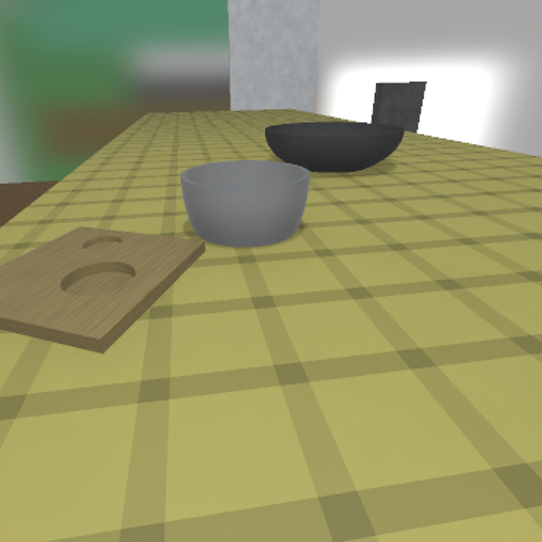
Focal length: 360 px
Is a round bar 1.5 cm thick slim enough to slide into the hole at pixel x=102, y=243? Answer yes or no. Yes
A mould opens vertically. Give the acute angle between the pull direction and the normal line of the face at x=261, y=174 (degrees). 87
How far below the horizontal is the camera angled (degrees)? 27
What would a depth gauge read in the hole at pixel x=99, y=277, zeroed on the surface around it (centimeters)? 0.7
